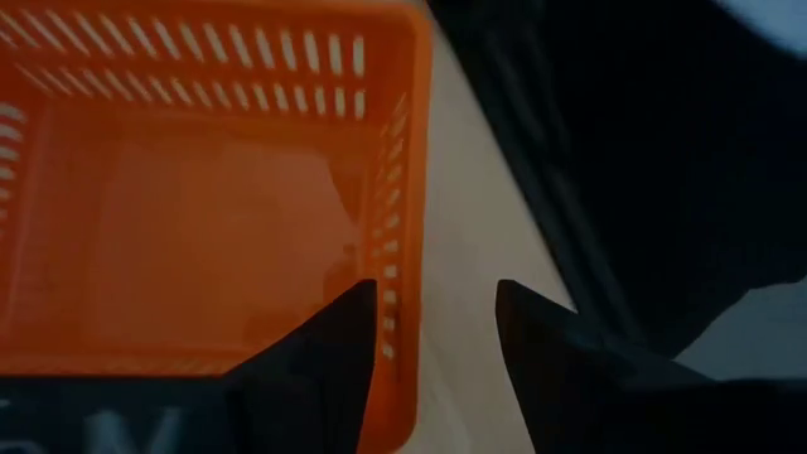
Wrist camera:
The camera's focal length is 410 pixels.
what sideways move puts the gripper in line with the orange basket at [189, 227]? Round it.
Answer:
left 10 cm
Distance the end effector must still advance to come level with the orange basket at [189, 227]? Round it.
Answer:
5 cm
